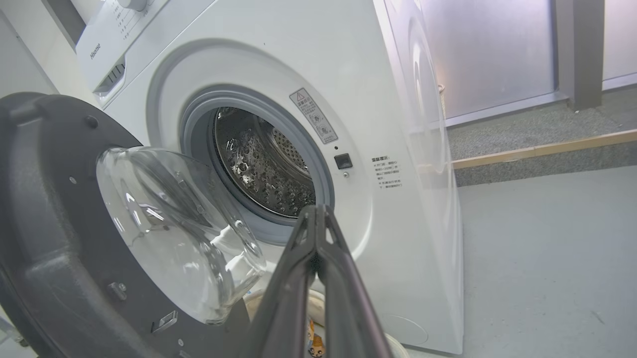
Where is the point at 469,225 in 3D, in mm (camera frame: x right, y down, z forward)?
(495, 154, 781)

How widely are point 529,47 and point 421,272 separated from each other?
3.656 feet

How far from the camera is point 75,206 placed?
197mm

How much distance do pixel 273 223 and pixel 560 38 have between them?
1.215 metres

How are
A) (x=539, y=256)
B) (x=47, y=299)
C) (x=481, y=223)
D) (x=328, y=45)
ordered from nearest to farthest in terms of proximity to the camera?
(x=47, y=299), (x=328, y=45), (x=539, y=256), (x=481, y=223)

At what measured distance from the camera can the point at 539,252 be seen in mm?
613

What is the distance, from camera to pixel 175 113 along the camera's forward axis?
46.2 cm

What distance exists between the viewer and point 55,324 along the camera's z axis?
0.152 meters

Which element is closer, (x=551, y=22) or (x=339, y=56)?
(x=339, y=56)

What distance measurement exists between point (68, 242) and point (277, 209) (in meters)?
0.452

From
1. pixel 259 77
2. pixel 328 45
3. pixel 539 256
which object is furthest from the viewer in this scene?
pixel 539 256

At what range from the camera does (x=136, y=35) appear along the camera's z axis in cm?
37.9

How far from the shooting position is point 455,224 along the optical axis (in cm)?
59.2

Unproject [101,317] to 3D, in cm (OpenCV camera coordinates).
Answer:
(-14.6, 9.6, 16.1)

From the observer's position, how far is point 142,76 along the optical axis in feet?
1.387

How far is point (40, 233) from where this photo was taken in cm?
16.5

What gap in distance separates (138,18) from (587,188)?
3.894 feet

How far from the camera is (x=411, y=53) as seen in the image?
1.124 ft

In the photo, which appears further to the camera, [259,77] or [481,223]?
[481,223]

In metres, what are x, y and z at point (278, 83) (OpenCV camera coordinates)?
(-0.051, -0.130, 0.336)

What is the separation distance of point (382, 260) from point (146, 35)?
0.524 m

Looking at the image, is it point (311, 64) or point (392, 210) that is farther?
point (392, 210)

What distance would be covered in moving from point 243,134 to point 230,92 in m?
0.382
